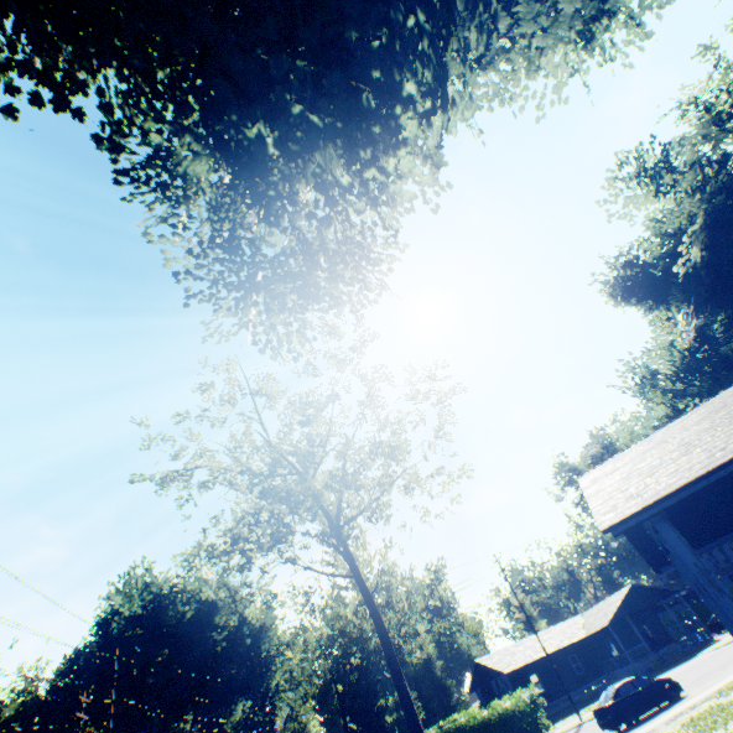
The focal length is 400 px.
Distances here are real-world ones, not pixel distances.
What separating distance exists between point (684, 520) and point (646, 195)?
2013 cm

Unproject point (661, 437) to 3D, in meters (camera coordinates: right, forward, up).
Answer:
(6.74, 8.84, -1.63)

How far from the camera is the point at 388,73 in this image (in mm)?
11411

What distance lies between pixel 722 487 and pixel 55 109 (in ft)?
66.0

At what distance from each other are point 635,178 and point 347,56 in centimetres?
1621

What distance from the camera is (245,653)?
190 ft

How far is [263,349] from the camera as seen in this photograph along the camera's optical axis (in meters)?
16.6

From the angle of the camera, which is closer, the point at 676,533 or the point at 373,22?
the point at 676,533

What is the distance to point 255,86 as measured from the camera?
13024 millimetres

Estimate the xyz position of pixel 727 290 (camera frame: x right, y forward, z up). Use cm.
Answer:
(1700, 1831, 357)

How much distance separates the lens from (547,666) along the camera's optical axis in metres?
39.4

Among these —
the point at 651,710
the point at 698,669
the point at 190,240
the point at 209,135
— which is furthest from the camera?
the point at 698,669

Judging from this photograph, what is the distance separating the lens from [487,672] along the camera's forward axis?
138 feet

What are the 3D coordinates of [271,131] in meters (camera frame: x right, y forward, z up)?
(-3.58, 15.30, 8.88)

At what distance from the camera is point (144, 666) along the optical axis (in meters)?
44.1

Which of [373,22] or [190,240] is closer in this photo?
[373,22]

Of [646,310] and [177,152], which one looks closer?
[177,152]

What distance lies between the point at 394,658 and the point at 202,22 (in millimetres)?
22939

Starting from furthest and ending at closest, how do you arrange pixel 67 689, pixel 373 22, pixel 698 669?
pixel 67 689 > pixel 698 669 > pixel 373 22

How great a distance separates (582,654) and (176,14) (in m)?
56.6

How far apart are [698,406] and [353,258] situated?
55.8 ft

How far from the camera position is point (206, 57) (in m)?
11.5

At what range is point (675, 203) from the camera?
20.2 meters
